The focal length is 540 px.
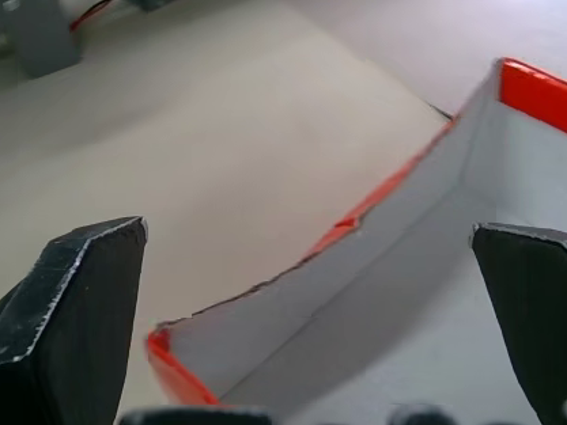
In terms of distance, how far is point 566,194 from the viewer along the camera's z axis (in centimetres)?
26.2

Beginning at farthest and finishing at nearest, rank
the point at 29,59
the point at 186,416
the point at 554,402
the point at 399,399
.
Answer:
the point at 29,59 → the point at 399,399 → the point at 554,402 → the point at 186,416

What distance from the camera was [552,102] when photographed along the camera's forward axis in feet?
0.788

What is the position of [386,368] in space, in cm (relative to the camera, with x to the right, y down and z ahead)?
(4.5, 6.8, 23.6)

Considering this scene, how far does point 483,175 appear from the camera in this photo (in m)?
0.291

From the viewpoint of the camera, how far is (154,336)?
15.9cm

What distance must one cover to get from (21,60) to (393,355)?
317 mm

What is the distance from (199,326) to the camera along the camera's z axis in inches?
6.77

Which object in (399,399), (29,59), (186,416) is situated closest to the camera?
(186,416)

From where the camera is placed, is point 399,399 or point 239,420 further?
point 399,399

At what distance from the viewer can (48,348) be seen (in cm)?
6.0

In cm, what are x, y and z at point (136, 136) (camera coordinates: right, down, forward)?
(-9.4, -4.9, 34.1)

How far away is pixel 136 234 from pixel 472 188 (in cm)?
24.4

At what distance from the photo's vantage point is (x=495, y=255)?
0.319 ft

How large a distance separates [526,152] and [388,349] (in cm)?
11.8

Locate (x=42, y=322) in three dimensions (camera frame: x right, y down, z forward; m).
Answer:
(-0.028, 0.013, 0.061)

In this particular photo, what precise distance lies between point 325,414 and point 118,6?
0.382 metres

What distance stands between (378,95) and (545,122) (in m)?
0.139

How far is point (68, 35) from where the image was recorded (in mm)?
379

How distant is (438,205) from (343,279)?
3.15 inches

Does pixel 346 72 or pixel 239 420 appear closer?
pixel 239 420

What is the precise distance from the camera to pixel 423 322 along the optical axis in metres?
0.251

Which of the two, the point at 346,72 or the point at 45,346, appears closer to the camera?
the point at 45,346
